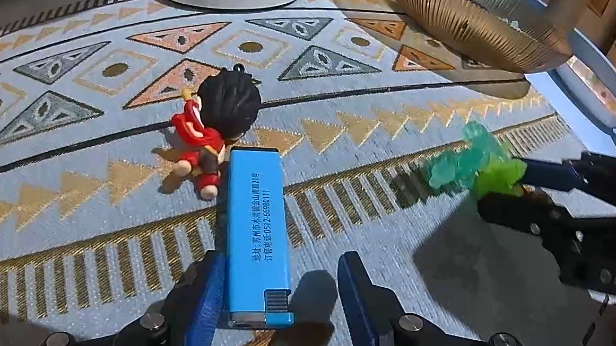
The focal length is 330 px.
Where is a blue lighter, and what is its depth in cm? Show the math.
Pixel: (257, 236)
Edges: (225, 238), (288, 235)
Span in the image = sqrt((288 - 225)^2 + (238 - 235)^2) = 63 px
Real span ≈ 2.4 cm
Depth = focal length * real span / span in the image = 330 * 2.4 / 63 = 12.6 cm
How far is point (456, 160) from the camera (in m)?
0.153
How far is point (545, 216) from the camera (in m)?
0.119
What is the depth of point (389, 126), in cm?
19.7
